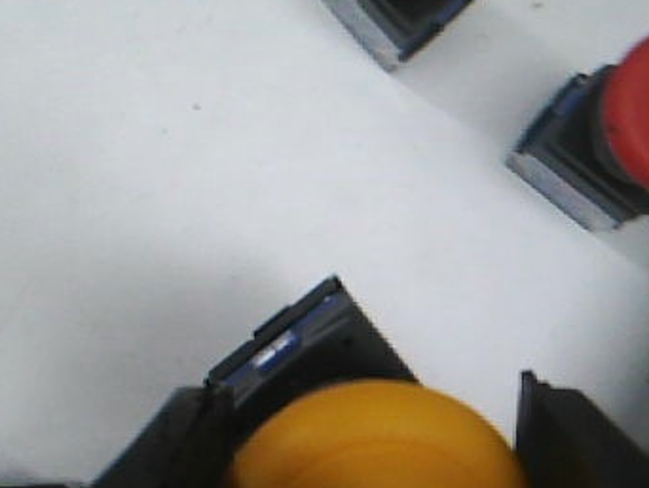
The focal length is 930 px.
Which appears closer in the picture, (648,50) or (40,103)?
(648,50)

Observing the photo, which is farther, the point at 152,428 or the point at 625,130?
the point at 625,130

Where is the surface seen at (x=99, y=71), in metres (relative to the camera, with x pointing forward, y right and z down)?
(0.264, -0.062, -0.048)

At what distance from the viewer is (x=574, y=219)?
0.268 m

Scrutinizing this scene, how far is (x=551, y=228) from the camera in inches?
10.64

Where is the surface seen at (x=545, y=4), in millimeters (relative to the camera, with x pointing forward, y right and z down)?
(274, 65, -71)

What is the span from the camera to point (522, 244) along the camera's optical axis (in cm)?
26.9

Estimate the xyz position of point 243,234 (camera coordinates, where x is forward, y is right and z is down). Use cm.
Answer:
(26.4, -2.3, -0.3)

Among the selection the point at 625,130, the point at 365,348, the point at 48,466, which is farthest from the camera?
the point at 48,466

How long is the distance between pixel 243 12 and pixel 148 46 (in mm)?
28

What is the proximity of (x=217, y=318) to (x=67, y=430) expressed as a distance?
0.050 meters

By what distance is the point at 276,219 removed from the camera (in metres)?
0.265

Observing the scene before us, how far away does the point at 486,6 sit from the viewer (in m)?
0.273

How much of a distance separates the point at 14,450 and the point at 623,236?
0.181 meters

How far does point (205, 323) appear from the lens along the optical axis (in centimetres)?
26.2

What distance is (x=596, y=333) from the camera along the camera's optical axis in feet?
0.884

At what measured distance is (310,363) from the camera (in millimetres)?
178

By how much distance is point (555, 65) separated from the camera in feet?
0.897

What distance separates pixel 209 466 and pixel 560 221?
7.65 inches

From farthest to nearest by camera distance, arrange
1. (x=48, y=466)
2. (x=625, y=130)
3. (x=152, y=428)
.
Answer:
(x=48, y=466) > (x=625, y=130) > (x=152, y=428)

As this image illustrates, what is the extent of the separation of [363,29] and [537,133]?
5.5 centimetres

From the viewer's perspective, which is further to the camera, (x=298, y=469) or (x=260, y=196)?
(x=260, y=196)

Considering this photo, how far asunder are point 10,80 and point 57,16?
0.022m
